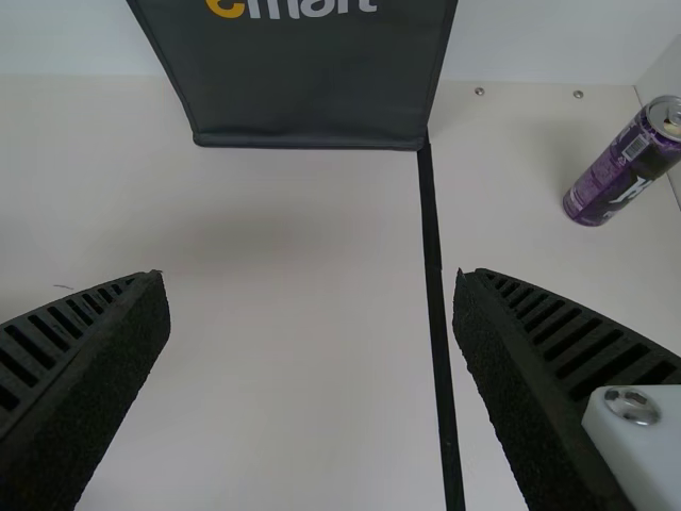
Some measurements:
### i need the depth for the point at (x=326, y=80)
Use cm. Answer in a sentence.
The estimated depth of the point at (x=326, y=80) from the camera is 44.3 cm.

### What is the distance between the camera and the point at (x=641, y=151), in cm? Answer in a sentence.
The distance from the camera to the point at (x=641, y=151) is 38.3 cm.

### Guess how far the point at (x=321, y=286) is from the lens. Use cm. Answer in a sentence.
From where the picture was taken, the point at (x=321, y=286) is about 45.9 cm away.

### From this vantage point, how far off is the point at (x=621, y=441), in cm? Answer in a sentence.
The camera sees the point at (x=621, y=441) at a depth of 5.7 cm.

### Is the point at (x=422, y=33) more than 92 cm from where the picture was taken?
No.

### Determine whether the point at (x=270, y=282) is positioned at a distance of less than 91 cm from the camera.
Yes.

